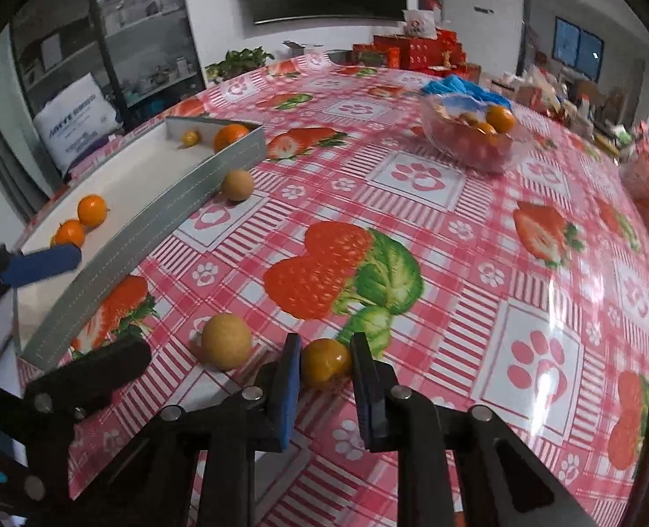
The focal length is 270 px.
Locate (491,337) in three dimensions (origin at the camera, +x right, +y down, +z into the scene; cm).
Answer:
(9.2, 4.0, 12.4)

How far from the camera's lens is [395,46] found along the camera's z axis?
1503 mm

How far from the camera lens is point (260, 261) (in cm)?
16.8

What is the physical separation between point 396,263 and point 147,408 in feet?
0.562

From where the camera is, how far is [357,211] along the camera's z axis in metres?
0.192

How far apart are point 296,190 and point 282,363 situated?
0.494 feet

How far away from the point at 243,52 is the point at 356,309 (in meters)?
1.937

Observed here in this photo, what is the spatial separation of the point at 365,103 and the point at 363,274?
310 millimetres

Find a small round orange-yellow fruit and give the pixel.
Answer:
(324, 361)

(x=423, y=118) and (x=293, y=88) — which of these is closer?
(x=423, y=118)

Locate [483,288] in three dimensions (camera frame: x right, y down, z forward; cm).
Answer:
(9.7, 1.4, 14.4)

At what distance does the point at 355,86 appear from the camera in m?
0.417

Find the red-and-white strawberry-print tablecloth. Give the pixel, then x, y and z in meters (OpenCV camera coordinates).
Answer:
(419, 246), at (0.062, -0.011, 0.167)

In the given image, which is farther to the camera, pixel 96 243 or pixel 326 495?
pixel 96 243

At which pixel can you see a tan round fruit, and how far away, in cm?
(226,340), 11.2 cm

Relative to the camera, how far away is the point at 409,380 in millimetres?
116

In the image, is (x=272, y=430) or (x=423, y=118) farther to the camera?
(x=423, y=118)

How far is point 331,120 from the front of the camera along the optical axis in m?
0.302

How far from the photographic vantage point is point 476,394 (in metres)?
0.106

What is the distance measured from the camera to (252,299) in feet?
0.497
